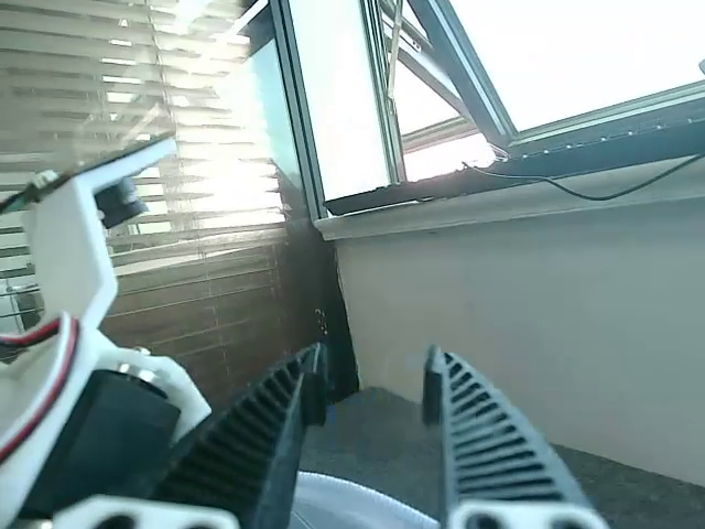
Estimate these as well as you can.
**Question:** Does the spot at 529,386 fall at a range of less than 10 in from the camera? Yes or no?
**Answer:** no

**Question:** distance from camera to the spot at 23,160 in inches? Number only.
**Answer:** 21.9

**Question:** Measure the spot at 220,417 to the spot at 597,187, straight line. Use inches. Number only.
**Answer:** 15.7

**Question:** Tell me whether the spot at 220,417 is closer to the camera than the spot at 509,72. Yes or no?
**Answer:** yes

